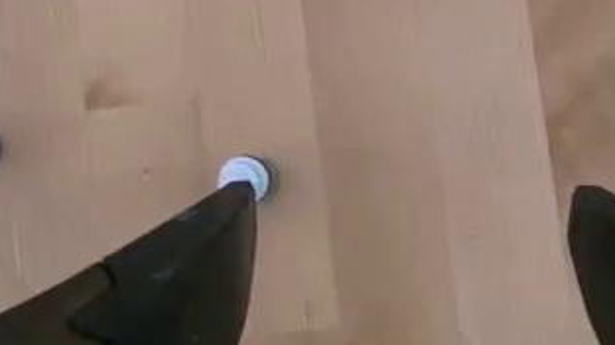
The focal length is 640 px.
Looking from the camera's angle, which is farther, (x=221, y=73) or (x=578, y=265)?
(x=221, y=73)

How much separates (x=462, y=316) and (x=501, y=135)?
75mm

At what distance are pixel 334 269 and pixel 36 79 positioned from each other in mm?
146

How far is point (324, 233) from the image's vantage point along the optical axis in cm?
26.4

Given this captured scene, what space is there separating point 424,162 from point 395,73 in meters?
0.04

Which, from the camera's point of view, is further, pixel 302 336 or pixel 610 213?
pixel 302 336

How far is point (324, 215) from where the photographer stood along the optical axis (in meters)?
0.26

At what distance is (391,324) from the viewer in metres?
0.26

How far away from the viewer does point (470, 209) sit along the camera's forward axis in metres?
0.26

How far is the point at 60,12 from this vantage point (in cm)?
27.2

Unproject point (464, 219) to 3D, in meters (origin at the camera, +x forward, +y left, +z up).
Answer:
(0.259, -0.064, -0.019)

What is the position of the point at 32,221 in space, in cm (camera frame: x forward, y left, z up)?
(27.6, 11.2, -2.0)

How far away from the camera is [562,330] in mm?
257

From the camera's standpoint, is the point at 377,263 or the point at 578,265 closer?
the point at 578,265

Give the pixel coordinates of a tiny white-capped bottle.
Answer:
[243,176]

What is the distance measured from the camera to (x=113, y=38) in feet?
0.89

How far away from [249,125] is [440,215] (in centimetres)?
8.6

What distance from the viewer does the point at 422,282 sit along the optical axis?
0.26 metres
